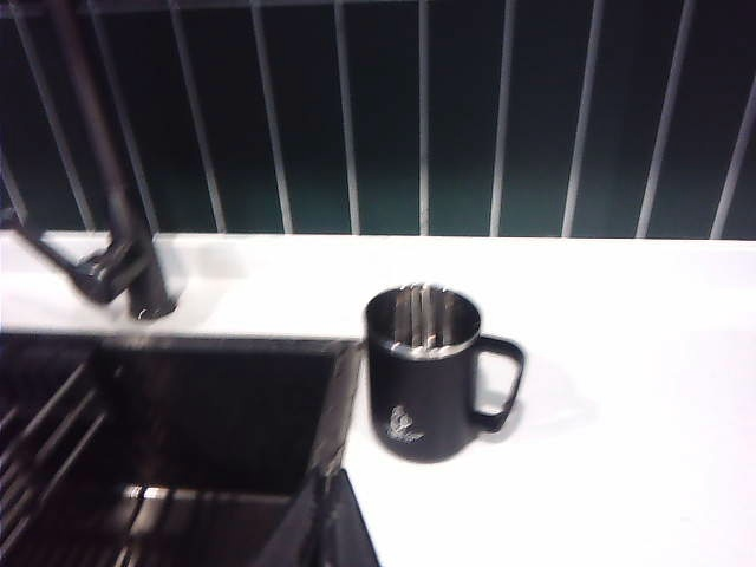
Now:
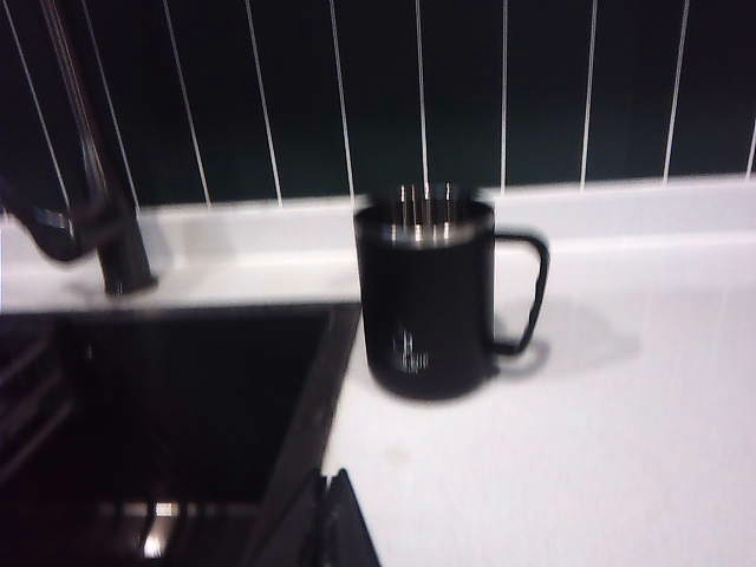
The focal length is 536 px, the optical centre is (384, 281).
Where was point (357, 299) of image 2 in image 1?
[358, 339]
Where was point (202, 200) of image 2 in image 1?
[218, 229]
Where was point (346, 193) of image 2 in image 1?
[350, 233]
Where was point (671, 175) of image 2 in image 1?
[646, 234]
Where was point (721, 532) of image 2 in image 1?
out of view
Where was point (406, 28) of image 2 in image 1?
[415, 91]
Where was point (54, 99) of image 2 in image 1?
[77, 129]
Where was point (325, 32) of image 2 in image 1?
[338, 88]
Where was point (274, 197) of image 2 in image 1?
[283, 228]
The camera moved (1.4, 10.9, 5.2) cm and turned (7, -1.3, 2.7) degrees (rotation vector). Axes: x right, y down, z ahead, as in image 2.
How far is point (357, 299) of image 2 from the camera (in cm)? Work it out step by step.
In image 1: (358, 339)
Lens distortion: small
Without the rotation = (358, 339) rotated by (-7, 1.3, -2.7) degrees = (374, 407)
Parallax in y = 407 − 299 = 108 px
Pixels from centre = 407 − 281 = 126 px
Depth = (focal length × move down − pixels from centre × move ahead) / parallax = (536 × 10.9 − 126 × 5.2) / 108 = (5842.4 − 655.2) / 108 = 5187.2 / 108 = 48.0 cm
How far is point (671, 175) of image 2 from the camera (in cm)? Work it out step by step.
In image 1: (646, 234)
Lens distortion: small
Without the rotation = (646, 234) rotated by (-7, 1.3, -2.7) degrees = (659, 287)
Parallax in y = 287 − 175 = 112 px
Pixels from centre = 287 − 281 = 6 px
Depth = (focal length × move down − pixels from centre × move ahead) / parallax = (536 × 10.9 − 6 × 5.2) / 112 = (5842.4 − 31.2) / 112 = 5811.2 / 112 = 51.9 cm
